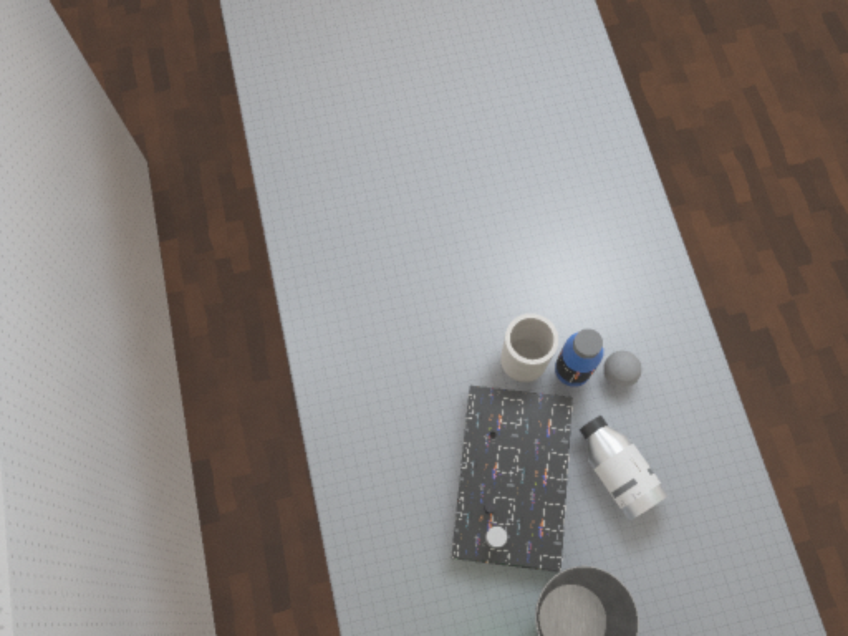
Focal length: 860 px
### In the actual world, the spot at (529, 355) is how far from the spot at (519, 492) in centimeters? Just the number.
16.4

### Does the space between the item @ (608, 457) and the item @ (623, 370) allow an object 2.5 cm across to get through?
Yes.

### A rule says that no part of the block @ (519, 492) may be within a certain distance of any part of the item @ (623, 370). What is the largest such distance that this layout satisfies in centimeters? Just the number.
4.6

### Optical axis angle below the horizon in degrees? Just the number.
71

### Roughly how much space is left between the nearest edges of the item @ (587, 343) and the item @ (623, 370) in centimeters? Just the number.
1.0

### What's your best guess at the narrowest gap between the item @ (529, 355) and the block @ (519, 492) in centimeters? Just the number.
1.7

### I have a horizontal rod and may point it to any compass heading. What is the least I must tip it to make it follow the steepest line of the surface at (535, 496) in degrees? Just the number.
0

